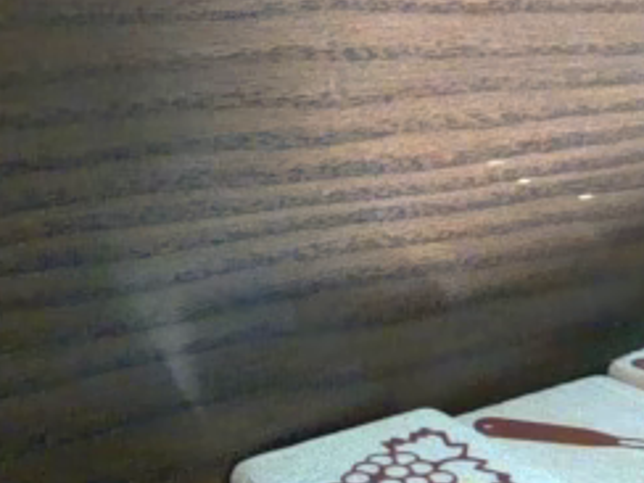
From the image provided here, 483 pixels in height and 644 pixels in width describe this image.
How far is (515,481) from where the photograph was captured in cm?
9.5

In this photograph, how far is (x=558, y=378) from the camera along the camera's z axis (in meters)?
0.135

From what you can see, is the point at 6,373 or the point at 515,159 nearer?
the point at 6,373

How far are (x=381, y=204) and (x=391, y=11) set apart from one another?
0.89 inches

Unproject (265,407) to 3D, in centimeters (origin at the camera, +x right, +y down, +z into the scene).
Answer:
(-0.7, 2.0, 10.2)

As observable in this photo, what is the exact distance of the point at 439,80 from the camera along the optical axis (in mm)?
109

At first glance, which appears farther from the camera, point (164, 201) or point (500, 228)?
point (500, 228)

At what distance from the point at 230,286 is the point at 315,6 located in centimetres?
3.2

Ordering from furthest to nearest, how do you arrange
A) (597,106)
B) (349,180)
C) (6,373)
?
(597,106) → (349,180) → (6,373)

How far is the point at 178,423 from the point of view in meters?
0.094

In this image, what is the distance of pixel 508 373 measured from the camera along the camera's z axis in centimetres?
12.7

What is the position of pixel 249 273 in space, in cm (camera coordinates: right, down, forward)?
(-0.8, 0.4, 9.7)

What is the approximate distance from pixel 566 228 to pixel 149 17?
0.071m

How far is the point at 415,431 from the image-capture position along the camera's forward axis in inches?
4.13

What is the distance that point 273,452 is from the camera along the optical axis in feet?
0.328

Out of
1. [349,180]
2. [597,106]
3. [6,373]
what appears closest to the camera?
[6,373]

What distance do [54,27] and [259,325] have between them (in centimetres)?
4.0

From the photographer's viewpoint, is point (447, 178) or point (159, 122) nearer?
point (159, 122)

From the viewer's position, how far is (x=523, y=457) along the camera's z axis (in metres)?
0.102

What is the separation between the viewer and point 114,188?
85 mm

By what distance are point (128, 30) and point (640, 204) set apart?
8.8 centimetres

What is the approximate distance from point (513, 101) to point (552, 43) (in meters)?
0.010

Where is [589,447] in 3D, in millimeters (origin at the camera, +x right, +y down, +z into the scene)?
(31, 24, 104)
